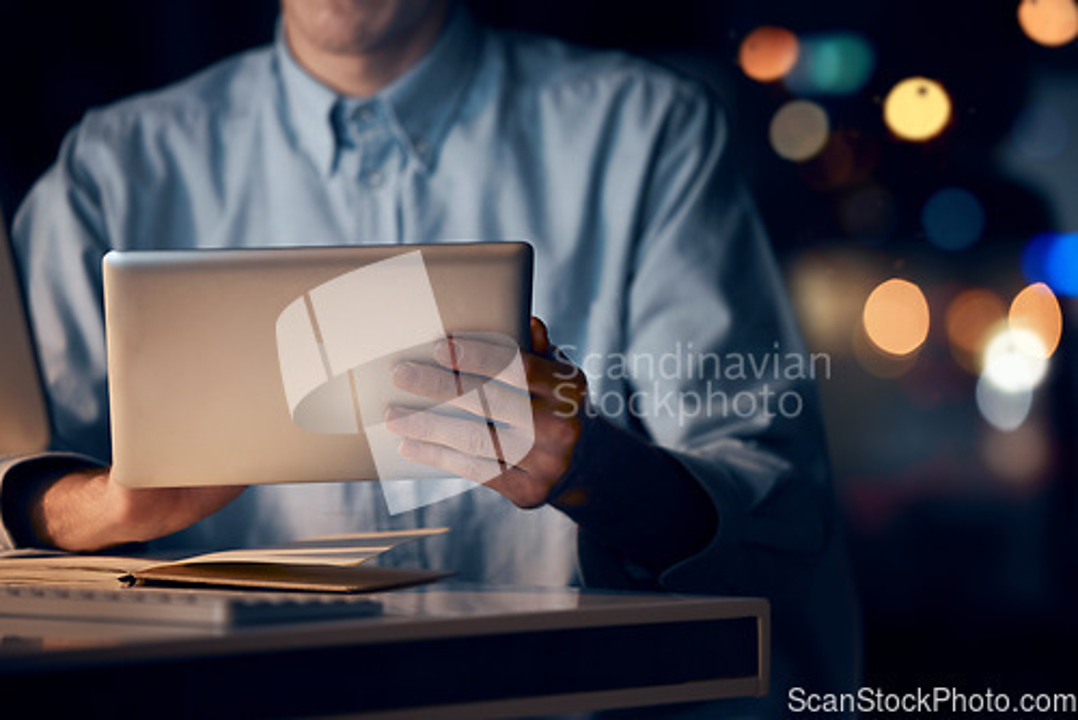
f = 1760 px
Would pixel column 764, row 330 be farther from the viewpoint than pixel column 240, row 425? Yes.
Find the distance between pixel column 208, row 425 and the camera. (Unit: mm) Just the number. 1013
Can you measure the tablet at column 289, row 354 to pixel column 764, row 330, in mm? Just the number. 598
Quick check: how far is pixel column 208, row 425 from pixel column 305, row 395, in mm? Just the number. 59
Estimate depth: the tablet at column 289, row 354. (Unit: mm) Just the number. 1004
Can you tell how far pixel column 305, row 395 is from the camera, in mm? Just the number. 1013
